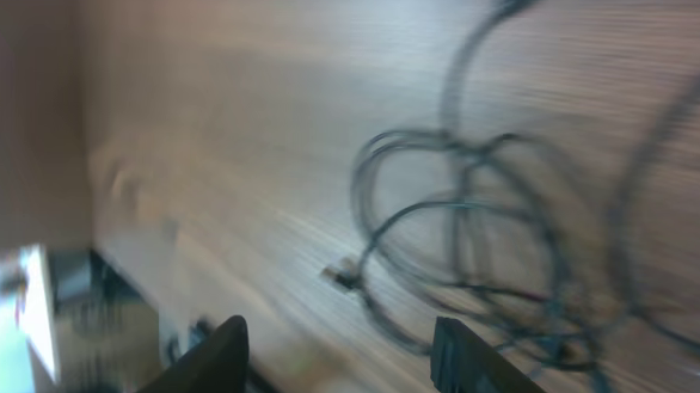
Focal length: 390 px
Input: Please tell me the depth of pixel (608, 382) as seen from the camera.
Output: Around 22.0 cm.
Input: Is pixel (600, 338) farther from the camera than pixel (685, 22), or is it the other way around?
Output: Pixel (600, 338).
Input: From where the camera stands, is pixel (80, 142) or pixel (472, 81) closer?
Output: Pixel (472, 81).
Input: what depth is pixel (342, 307) at
Output: Around 34.7 cm.
Input: What is the depth value of pixel (275, 246)?
Output: Around 39.4 cm.
